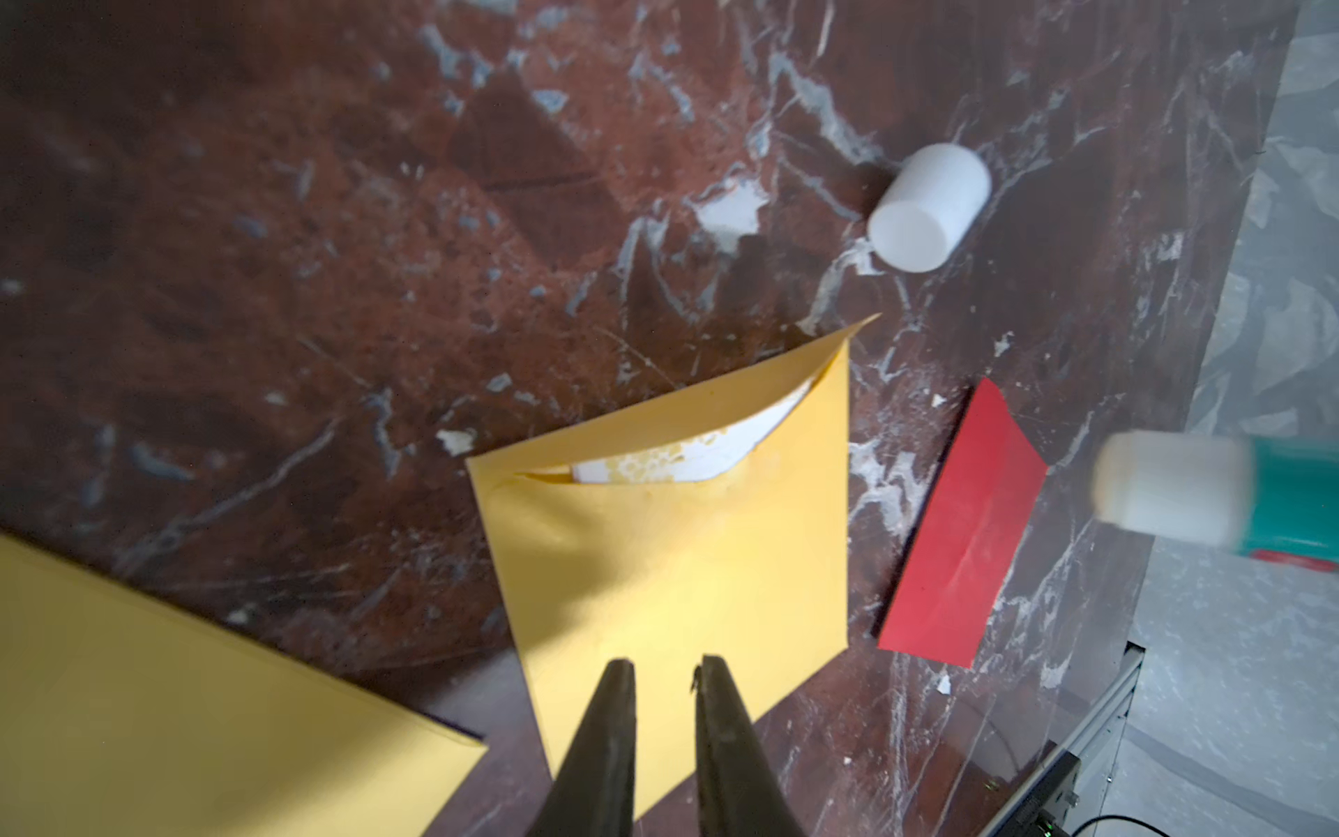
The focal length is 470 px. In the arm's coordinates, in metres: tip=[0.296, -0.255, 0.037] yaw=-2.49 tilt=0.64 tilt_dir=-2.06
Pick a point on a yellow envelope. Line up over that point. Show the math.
Yellow envelope: pixel (674, 552)
Where the gripper would land: (613, 621)
Offset right in the image ≈ 0.017 m
Offset up in the image ≈ 0.012 m
Image right, in the arm's axes = (cos(yaw), sin(yaw)) = (cos(-2.49), sin(-2.49)) = (-0.795, -0.606)
Image up, in the arm's axes = (-sin(yaw), cos(yaw)) = (0.606, -0.795)
Move = offset right · image right + offset up · image up = 0.017 · (-0.795, -0.606) + 0.012 · (0.606, -0.795) = (-0.006, -0.020) m
Goal = tip + move = (0.296, -0.255) + (-0.006, -0.020) = (0.290, -0.275) m
Length of the move = √((-0.006)² + (-0.020)²) = 0.021 m
Already lined up (within 0.02 m)? 0.021 ≥ 0.02, so no
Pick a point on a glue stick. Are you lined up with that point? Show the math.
Glue stick: pixel (1217, 501)
Where the gripper would land: (613, 621)
Offset right in the image ≈ 0.091 m
Offset up in the image ≈ 0.035 m
Image right, in the arm's axes = (cos(yaw), sin(yaw)) = (cos(-2.49), sin(-2.49)) = (-0.795, -0.606)
Image up, in the arm's axes = (-sin(yaw), cos(yaw)) = (0.606, -0.795)
Move = offset right · image right + offset up · image up = 0.091 · (-0.795, -0.606) + 0.035 · (0.606, -0.795) = (-0.051, -0.083) m
Goal = tip + move = (0.296, -0.255) + (-0.051, -0.083) = (0.245, -0.338) m
Length of the move = √((-0.051)² + (-0.083)²) = 0.097 m
Lined up (within 0.02 m)? 0.097 ≥ 0.02, so no
